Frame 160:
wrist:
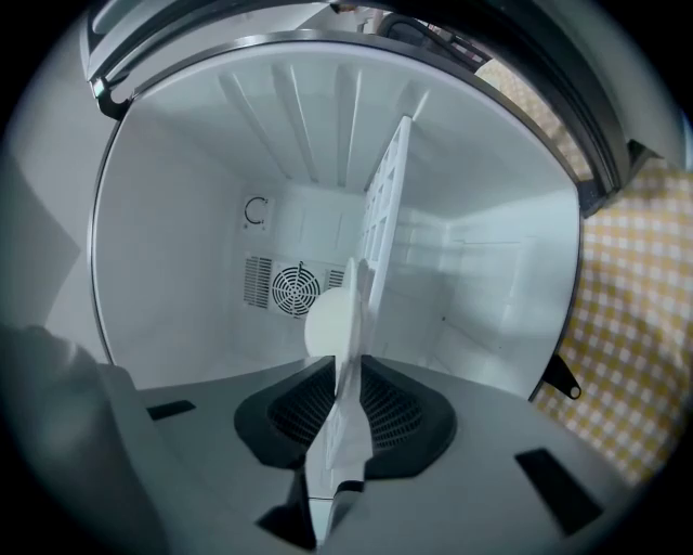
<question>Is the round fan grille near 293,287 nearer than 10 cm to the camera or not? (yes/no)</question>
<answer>No.</answer>
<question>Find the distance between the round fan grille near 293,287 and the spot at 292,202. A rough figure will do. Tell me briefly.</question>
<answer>approx 14 cm</answer>
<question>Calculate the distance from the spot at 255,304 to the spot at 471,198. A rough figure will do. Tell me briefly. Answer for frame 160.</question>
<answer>36 cm or so.</answer>
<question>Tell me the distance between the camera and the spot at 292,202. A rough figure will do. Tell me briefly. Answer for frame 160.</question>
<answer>24 cm from the camera.</answer>
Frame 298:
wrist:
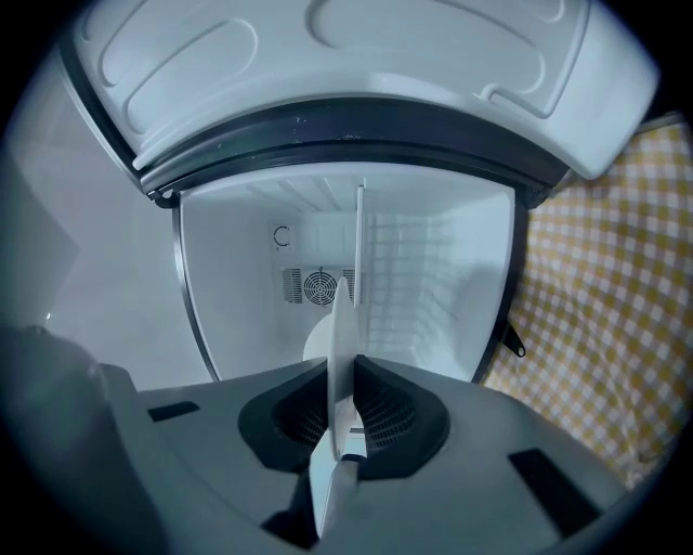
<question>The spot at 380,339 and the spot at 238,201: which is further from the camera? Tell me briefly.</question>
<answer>The spot at 380,339, I'd say.</answer>
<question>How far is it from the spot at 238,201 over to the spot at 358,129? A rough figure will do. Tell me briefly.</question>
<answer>roughly 20 cm</answer>
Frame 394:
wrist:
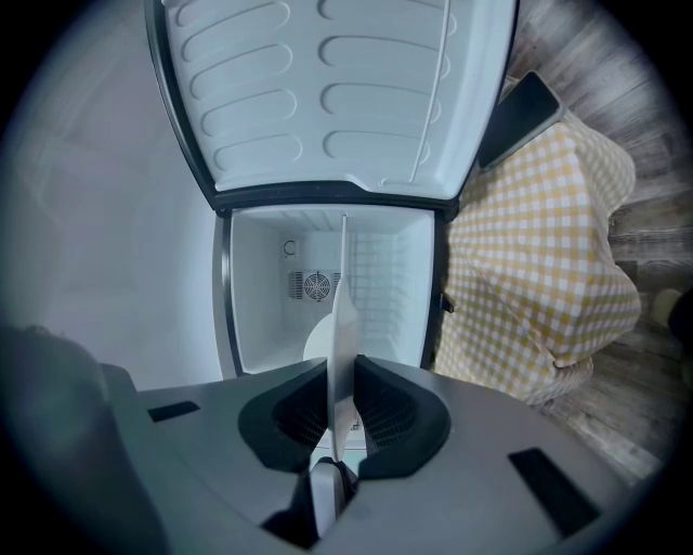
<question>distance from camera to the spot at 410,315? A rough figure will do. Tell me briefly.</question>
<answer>Roughly 38 cm from the viewpoint.</answer>
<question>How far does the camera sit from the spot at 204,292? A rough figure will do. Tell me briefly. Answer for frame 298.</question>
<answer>Roughly 20 cm from the viewpoint.</answer>
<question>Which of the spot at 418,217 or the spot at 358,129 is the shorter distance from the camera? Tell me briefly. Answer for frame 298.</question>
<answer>The closer one is the spot at 358,129.</answer>
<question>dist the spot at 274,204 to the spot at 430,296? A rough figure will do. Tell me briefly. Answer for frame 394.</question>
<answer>Roughly 35 cm in a straight line.</answer>
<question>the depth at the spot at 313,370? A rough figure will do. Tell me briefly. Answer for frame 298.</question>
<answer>It's 8 cm away.</answer>
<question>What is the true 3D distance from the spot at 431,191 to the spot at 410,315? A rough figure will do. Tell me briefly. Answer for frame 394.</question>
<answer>It's about 29 cm.</answer>
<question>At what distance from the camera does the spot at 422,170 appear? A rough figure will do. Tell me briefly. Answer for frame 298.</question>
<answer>13 cm or so.</answer>
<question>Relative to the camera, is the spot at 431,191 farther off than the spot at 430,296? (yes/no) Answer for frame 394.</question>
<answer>No.</answer>
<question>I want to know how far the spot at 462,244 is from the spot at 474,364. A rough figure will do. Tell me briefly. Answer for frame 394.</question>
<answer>Roughly 21 cm in a straight line.</answer>
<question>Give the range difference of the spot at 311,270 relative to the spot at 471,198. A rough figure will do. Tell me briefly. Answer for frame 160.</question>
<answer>Around 10 cm deeper.</answer>
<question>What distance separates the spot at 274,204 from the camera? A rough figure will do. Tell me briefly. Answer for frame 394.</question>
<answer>Around 28 cm.</answer>
